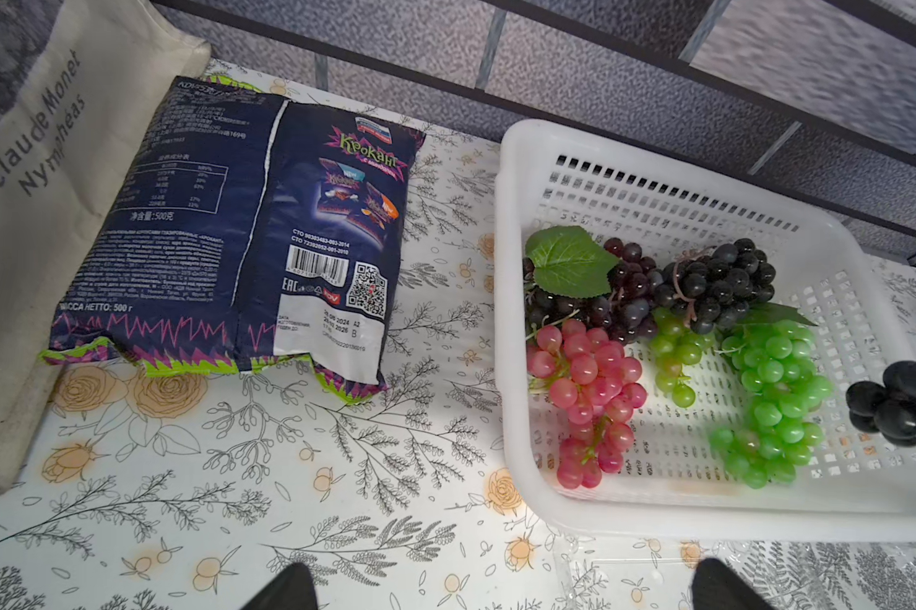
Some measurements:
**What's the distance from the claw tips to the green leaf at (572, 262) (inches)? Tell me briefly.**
Looks like 10.1 in.

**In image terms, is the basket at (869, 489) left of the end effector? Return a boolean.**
false

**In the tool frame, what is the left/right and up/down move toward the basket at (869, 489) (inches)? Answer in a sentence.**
Move the gripper 11.6 in to the right and 6.3 in down.

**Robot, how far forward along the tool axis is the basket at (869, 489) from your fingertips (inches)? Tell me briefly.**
Estimated 7.2 in.

